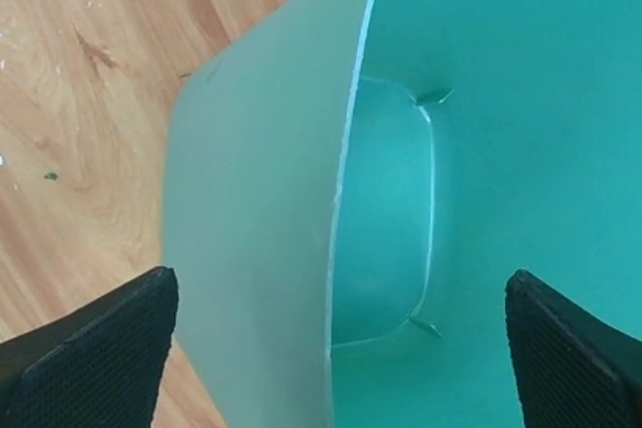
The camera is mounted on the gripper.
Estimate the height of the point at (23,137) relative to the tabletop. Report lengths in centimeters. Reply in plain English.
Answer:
It's 0.0 centimetres up.
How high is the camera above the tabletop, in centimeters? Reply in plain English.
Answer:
It's 37.6 centimetres up.
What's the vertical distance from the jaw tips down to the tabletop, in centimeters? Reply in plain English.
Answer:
The drop is 24.3 centimetres.
